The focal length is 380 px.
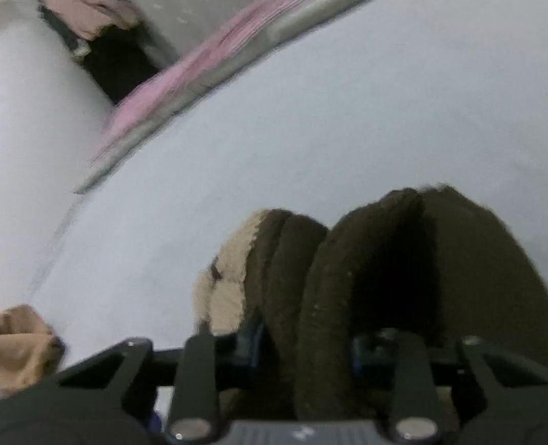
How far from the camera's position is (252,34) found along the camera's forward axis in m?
0.914

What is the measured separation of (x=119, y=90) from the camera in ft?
7.786

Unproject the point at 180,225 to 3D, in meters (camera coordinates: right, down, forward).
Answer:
(-0.141, 0.004, 0.564)

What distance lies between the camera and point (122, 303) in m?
0.524

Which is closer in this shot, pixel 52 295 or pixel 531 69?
pixel 531 69

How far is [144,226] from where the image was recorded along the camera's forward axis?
0.673 m

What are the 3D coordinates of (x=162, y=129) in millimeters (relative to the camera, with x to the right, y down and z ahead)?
(-360, -295, 1157)

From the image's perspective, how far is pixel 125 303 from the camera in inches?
20.28

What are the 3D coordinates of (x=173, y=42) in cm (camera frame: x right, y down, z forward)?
(-69.5, -120.3, 229.2)

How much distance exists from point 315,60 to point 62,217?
1848 millimetres

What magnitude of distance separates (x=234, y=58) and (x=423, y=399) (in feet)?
3.399

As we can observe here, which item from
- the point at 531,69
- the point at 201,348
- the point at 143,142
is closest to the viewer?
the point at 201,348

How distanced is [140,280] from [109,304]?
0.280ft

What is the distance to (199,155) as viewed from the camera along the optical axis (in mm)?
729

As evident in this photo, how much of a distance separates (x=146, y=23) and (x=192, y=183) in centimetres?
219.6

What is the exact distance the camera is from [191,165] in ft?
2.368

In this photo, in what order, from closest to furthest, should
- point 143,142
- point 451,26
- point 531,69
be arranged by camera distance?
point 531,69 < point 451,26 < point 143,142

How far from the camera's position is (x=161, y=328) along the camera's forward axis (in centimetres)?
41.4

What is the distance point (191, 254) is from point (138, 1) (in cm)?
235.8

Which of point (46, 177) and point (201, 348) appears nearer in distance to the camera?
point (201, 348)

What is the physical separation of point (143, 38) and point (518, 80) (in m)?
2.607

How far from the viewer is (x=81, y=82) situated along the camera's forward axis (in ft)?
7.592

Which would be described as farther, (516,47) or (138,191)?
(138,191)
